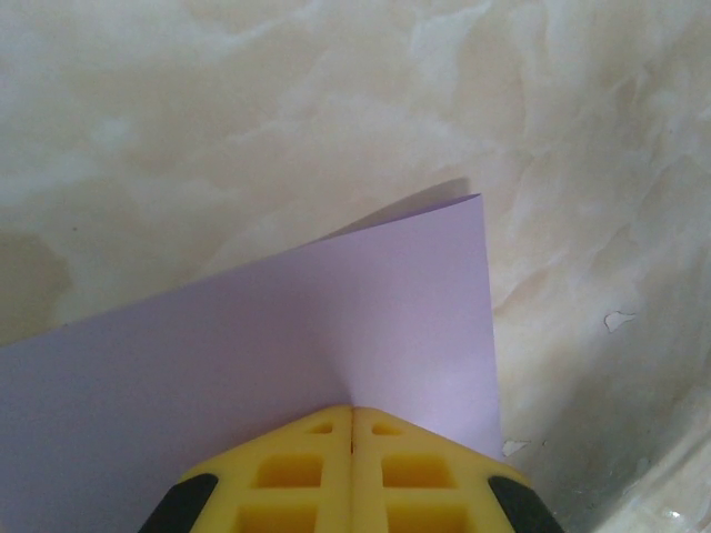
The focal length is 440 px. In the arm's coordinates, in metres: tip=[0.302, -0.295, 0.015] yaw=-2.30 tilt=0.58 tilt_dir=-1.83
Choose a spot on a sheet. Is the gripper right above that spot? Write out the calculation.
Sheet: at (278, 333)
Spot straight below the gripper: (349, 427)
Error right in the picture ≈ -0.016 m
Error up in the picture ≈ 0.025 m
Picture right, in the arm's axes = (cos(yaw), sin(yaw)) = (cos(-2.30), sin(-2.30)) = (-0.666, -0.746)
Picture up, in the arm's axes = (-sin(yaw), cos(yaw)) = (0.746, -0.666)
Move = error right × picture right + error up × picture up = -0.016 × (-0.666, -0.746) + 0.025 × (0.746, -0.666) = (0.029, -0.005) m
Target = tip + move = (0.302, -0.295) + (0.029, -0.005) = (0.331, -0.300) m
Distance to move = √(0.029² + (-0.005)²) = 0.029 m
Lined up (within 0.02 m)? 0.029 ≥ 0.02, so no
